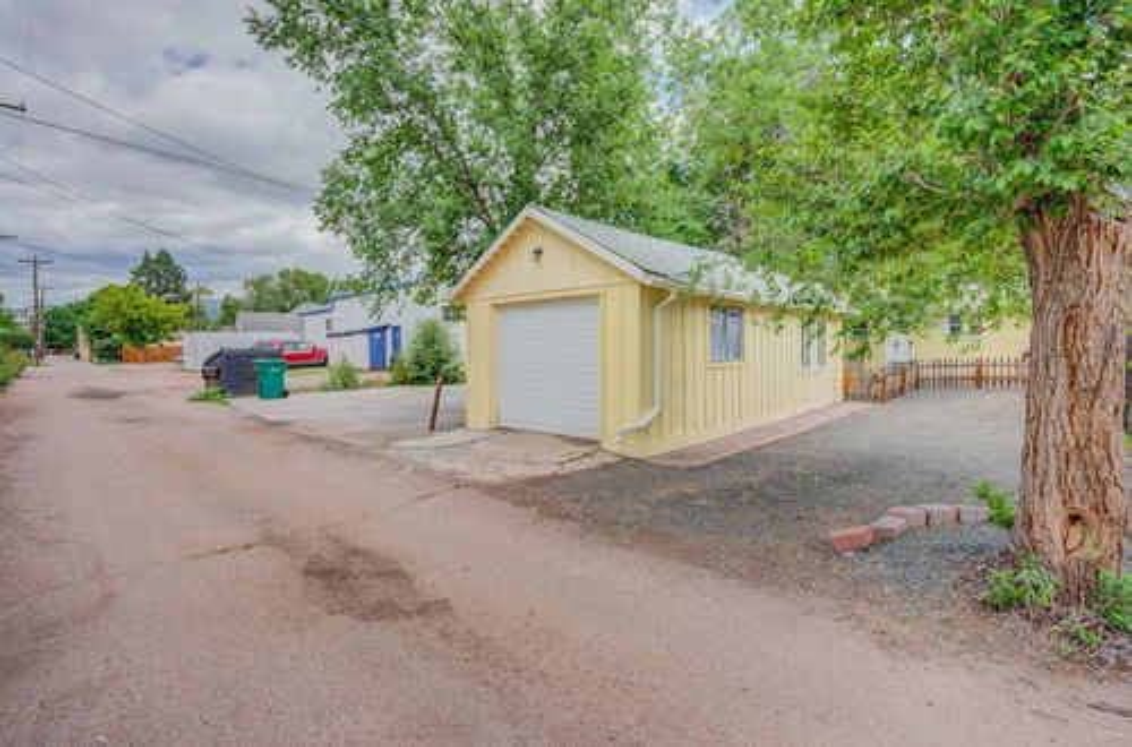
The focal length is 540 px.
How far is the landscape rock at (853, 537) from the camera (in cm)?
432.8
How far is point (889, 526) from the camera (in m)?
4.490
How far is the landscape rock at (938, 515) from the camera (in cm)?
467.2
